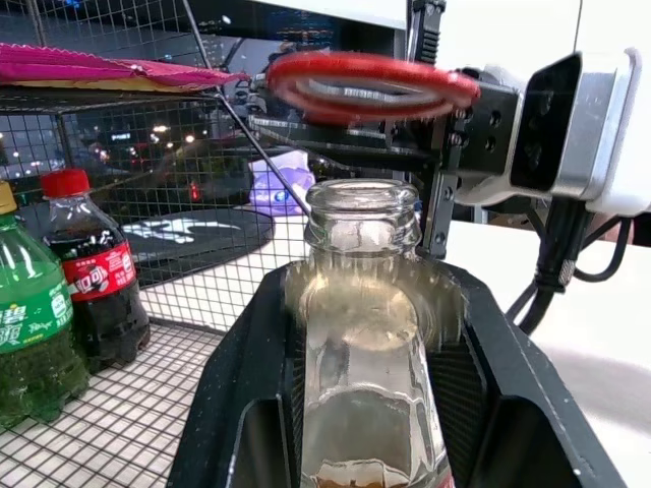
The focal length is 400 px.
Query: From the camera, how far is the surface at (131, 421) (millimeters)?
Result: ~282 millimeters.
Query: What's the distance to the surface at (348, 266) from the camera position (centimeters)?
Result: ~8.2 centimeters.
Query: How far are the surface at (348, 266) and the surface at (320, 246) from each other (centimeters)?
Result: ~0.7 centimeters.
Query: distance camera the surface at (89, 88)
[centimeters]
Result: ~19.0 centimeters.
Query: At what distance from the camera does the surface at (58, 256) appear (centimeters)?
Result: ~28.3 centimeters.
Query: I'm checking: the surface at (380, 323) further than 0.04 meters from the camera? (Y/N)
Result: Y.
